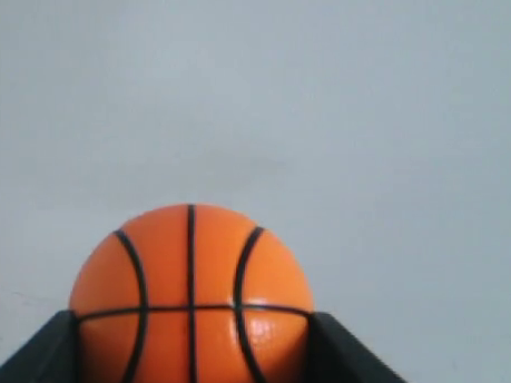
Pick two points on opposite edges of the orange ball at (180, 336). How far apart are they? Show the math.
Real size ≈ 4.5 cm
Edge pixels: (79, 320), (304, 356)
Size in pixels = √((304 − 79)² + (356 − 320)²) = 228 px
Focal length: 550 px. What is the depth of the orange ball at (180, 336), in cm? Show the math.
Depth = focal length × real size ÷ size in pixels = 550 × 4.5 ÷ 228 = 10.9 cm
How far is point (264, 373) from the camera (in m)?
0.10
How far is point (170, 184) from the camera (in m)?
0.27
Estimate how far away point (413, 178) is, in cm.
23.9
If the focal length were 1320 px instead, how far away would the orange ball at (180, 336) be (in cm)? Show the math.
Depth = focal length × real size ÷ size in pixels = 1320 × 4.5 ÷ 228 = 26.1 cm
